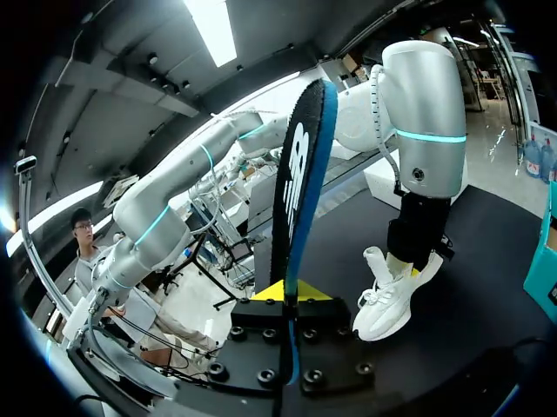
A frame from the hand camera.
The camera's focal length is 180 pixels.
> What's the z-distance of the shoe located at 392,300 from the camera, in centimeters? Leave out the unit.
28.6
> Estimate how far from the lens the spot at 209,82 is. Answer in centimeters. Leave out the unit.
323.9
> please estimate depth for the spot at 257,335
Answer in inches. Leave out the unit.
2.7
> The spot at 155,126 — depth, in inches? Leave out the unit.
130.3
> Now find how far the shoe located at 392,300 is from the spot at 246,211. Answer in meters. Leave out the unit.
2.532
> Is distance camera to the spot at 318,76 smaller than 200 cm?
no
